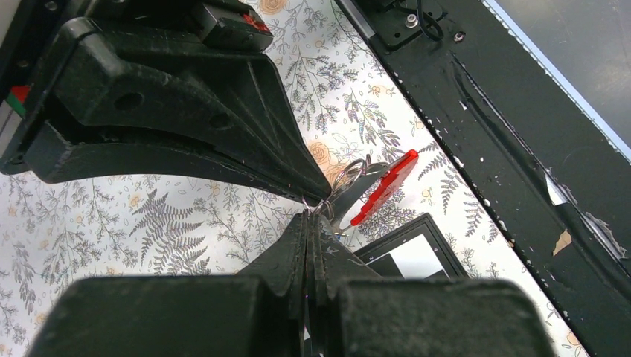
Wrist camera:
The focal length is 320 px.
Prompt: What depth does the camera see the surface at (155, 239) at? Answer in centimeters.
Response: 40.4 cm.

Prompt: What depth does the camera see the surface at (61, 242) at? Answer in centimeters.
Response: 44.4 cm.

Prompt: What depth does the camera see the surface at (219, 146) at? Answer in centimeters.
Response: 12.4 cm.

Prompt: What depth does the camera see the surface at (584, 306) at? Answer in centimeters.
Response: 27.5 cm.

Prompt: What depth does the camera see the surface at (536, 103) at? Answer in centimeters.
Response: 31.1 cm.

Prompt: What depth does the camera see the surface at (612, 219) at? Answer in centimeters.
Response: 27.8 cm.

